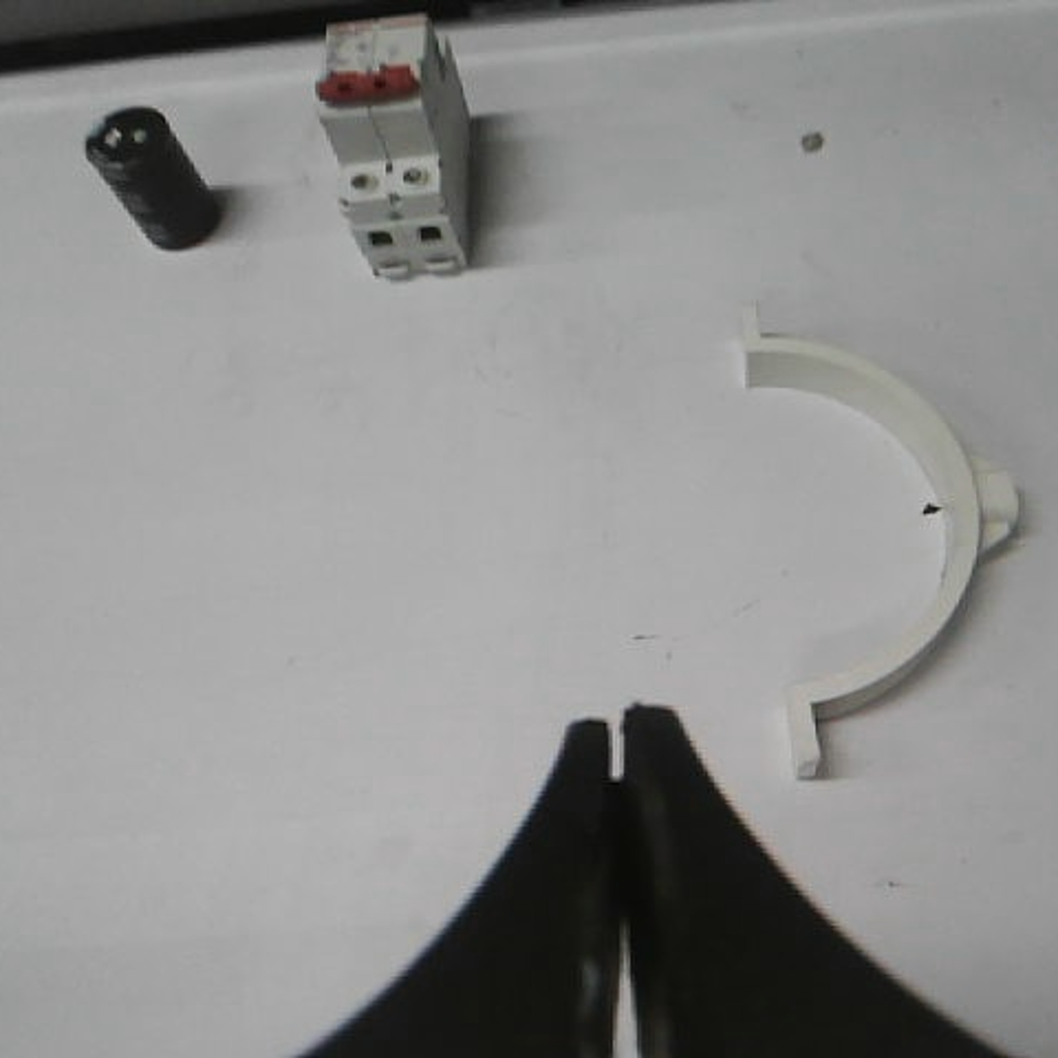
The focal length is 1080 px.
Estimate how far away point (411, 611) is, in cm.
33.9
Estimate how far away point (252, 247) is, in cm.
41.5
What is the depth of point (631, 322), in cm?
38.2
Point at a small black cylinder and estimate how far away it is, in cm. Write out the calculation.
Location: (131, 148)
Edge pixels: (121, 200), (185, 157)
Apparent size = sqrt((185 - 121)^2 + (200 - 157)^2) = 77 px
Physical size ≈ 2.7 cm
Depth = focal length * physical size / apparent size = 1080 * 2.7 / 77 = 37.9 cm
